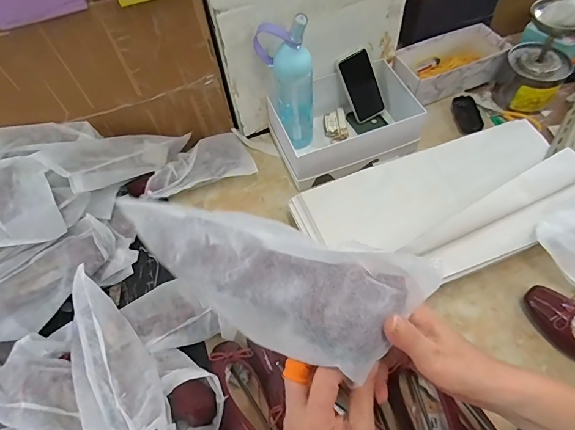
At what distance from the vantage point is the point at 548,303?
67.2 cm

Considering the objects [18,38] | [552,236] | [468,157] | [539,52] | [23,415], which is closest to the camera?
[23,415]

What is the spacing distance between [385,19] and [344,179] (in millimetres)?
351

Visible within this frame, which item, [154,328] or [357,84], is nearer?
[154,328]

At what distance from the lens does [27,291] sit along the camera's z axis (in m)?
0.68

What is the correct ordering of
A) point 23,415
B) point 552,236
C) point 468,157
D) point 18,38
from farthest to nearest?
point 468,157 → point 552,236 → point 18,38 → point 23,415

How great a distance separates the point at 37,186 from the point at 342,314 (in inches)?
23.82

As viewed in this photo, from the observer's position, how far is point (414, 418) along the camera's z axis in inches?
20.42

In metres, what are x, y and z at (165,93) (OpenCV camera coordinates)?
(-0.255, -0.255, 0.782)

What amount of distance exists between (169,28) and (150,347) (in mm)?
561

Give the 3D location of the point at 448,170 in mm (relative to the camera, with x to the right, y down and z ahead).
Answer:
(332, -92, 776)

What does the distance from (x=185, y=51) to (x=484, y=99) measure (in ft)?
2.49

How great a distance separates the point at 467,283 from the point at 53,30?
855 mm

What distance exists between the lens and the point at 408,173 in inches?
30.83

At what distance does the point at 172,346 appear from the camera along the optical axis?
642 mm

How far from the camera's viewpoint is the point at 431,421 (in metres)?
0.52

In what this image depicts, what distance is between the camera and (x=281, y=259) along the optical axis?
0.30m

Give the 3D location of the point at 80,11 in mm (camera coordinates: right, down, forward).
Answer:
(-331, -326, 601)

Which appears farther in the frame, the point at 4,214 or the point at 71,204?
the point at 71,204

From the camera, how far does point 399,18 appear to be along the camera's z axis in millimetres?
804

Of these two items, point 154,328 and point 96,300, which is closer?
point 96,300

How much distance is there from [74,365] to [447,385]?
543mm

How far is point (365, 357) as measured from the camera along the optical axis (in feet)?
0.90
